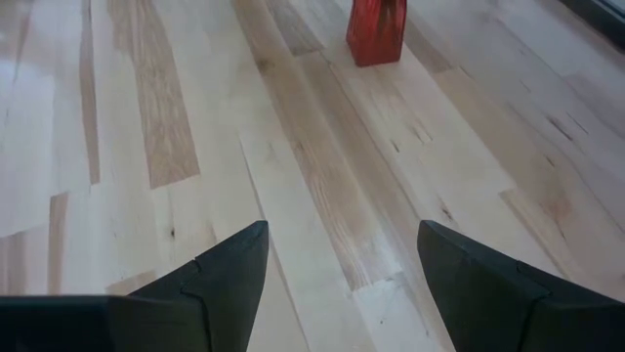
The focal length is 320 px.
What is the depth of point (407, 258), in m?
0.25
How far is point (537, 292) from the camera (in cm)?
6.0
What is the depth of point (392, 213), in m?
0.27
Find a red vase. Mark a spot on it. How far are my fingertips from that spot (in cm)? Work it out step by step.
Where the fingertips would meet: at (344, 231), depth: about 10.9 cm
Red vase: at (378, 15), depth: about 32.2 cm
Forward = object depth - fingertip depth = 32.2 - 10.9 = 21.3 cm
Right of the fingertips: about 5.6 cm
Down from the fingertips: about -18.4 cm
Distance = sqrt(forward^2 + right^2 + down^2) = sqrt(21.3^2 + 5.6^2 + (-18.4)^2) = 28.7 cm
